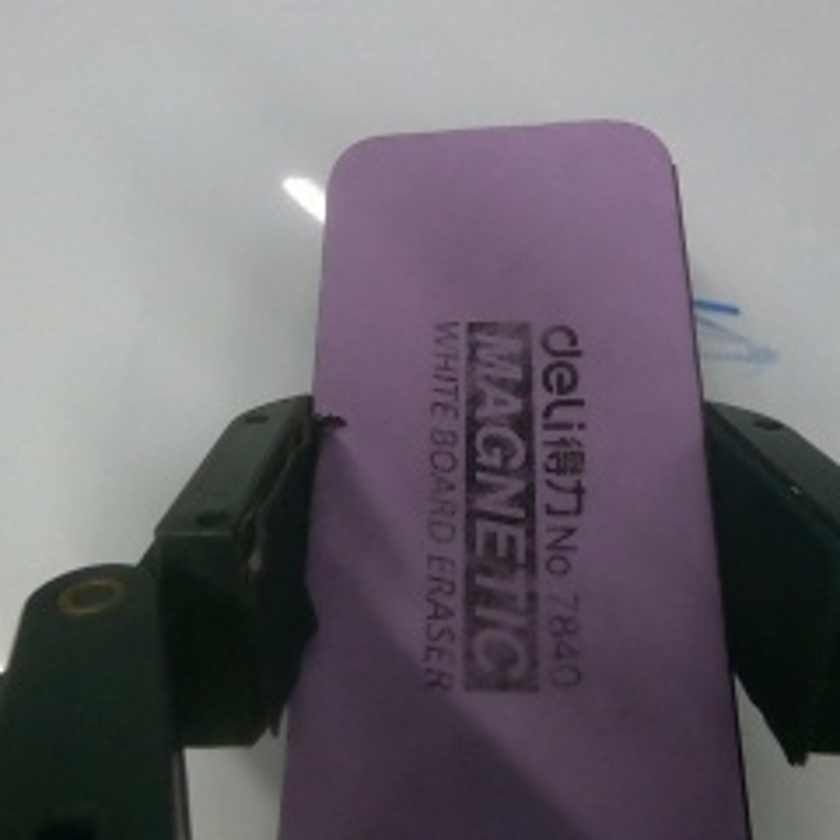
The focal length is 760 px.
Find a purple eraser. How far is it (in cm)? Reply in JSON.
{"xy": [512, 712], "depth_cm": 7.6}
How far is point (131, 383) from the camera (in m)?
0.132
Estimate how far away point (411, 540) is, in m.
0.083
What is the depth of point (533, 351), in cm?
8.8
